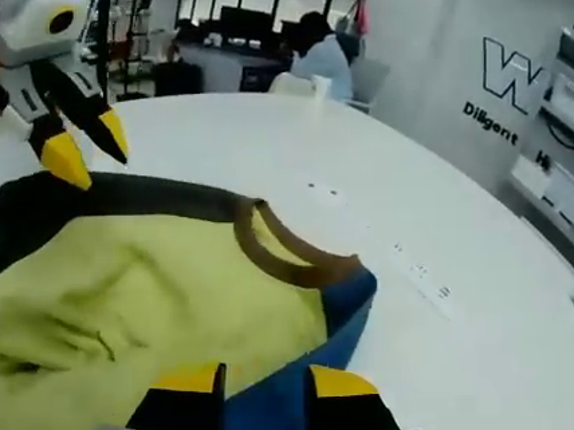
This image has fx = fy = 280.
Distance from camera to the point at <352, 233> minus distance to the point at <141, 323>: what is it? Answer in mm. Answer: 161 millimeters
Pick the farther one: the point at <63, 36> or the point at <251, 181>. Answer: the point at <251, 181>
Please report the distance between the lens and the point at <208, 111>. Answer in mm. Answer: 578 millimeters
